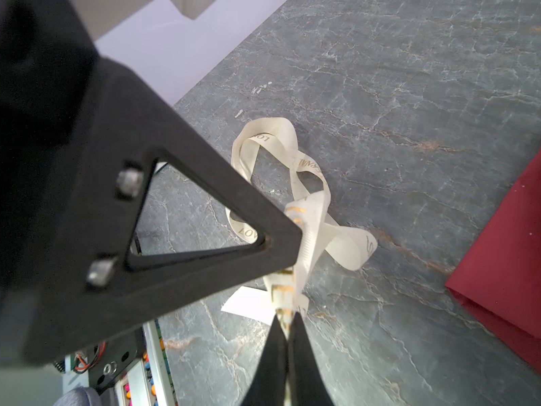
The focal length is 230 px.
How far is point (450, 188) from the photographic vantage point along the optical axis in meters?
0.196

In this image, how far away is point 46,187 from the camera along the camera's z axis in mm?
50

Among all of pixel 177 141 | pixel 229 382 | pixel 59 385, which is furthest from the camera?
pixel 59 385

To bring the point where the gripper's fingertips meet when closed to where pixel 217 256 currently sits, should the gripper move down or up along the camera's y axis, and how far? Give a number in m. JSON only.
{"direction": "up", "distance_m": 0.030}

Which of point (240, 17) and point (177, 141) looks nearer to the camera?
point (177, 141)

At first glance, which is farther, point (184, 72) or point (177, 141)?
point (184, 72)

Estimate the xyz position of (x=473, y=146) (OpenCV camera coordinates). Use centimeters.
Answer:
(19.2, -5.0, 20.0)

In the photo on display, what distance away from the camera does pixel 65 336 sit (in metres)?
0.055

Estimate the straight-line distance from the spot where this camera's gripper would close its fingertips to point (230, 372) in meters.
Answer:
0.166

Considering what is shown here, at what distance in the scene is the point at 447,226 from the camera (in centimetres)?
18.6

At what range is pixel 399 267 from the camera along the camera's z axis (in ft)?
0.626

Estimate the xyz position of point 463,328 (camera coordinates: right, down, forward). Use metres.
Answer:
(0.140, 0.085, 0.159)

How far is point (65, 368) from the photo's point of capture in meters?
0.308

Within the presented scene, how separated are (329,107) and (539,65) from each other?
0.682ft

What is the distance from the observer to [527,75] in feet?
0.664

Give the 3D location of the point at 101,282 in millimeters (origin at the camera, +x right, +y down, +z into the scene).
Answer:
(-42, 18, 60)

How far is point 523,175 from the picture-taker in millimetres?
160

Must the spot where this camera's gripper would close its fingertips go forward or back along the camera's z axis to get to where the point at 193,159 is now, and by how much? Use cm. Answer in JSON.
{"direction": "back", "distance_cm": 2.8}

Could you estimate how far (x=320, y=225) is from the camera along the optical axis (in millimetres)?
106

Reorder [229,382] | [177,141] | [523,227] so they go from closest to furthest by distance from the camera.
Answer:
[177,141] < [523,227] < [229,382]

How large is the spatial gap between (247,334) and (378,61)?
0.346 meters

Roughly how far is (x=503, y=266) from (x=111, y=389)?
383mm

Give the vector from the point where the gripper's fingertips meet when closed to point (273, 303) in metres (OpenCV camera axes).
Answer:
(-0.004, -0.009, -0.002)

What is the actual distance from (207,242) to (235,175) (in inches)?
9.06

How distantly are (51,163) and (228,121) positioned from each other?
1.126 feet

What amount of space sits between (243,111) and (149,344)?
1.042ft

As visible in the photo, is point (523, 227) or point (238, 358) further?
point (238, 358)
